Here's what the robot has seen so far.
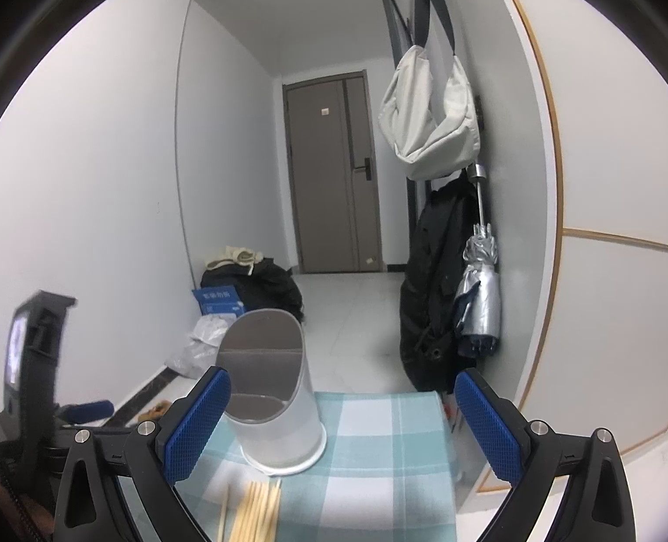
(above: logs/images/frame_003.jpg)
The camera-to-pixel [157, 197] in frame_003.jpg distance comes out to 109.5 cm.
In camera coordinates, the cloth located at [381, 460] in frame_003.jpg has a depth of 26.3 cm.
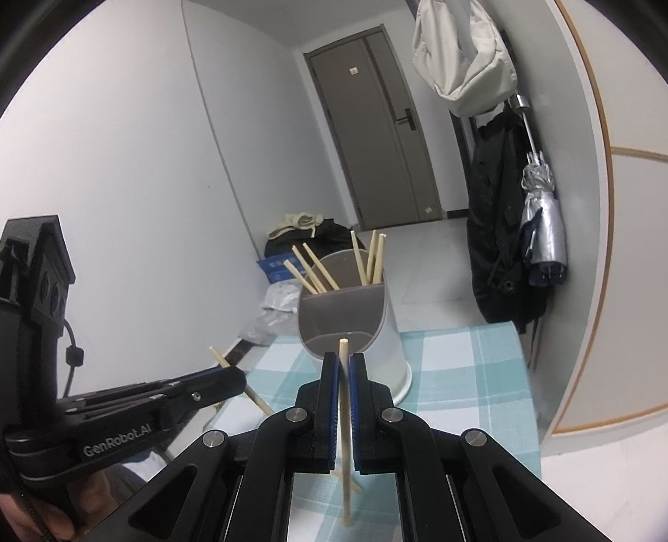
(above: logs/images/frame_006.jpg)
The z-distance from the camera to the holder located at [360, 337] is 26.9 cm.
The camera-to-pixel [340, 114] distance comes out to 229.4 cm.
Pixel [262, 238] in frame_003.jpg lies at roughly 220.1 cm from the camera.
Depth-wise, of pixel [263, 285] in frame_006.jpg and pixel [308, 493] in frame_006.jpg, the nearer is pixel [308, 493] in frame_006.jpg.
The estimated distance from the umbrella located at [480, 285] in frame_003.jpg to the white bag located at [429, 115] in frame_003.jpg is 33.4 cm.
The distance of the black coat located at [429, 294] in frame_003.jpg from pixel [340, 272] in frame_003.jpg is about 224.1 cm.
